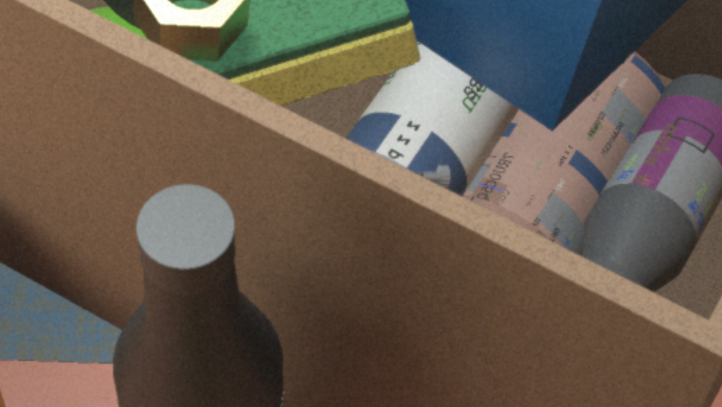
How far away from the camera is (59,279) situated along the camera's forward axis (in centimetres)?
76.9

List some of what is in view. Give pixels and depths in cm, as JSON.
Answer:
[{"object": "bottle", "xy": [198, 363], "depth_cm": 57.8}, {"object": "sponge", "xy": [319, 24], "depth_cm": 67.1}]

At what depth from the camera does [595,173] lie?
74.7cm

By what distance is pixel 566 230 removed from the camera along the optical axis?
2.406 ft

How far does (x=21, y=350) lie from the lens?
0.77 m

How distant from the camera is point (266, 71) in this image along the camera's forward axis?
66.8cm

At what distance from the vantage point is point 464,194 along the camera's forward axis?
736 millimetres
